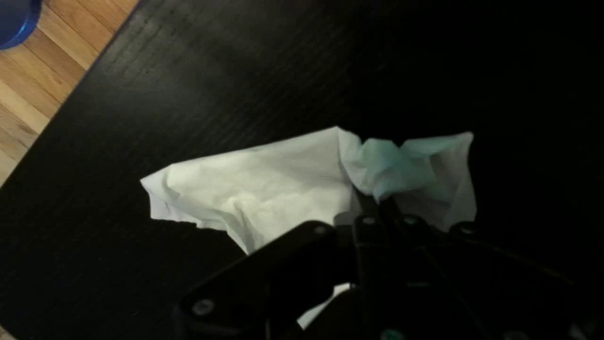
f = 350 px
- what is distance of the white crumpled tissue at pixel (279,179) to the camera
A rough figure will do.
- 18 cm
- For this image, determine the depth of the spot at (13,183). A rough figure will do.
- 19 cm
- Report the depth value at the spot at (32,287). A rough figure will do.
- 22 cm
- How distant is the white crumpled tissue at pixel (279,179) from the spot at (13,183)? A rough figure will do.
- 15 cm
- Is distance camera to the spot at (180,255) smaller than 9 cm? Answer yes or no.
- no
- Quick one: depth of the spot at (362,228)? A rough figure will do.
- 12 cm
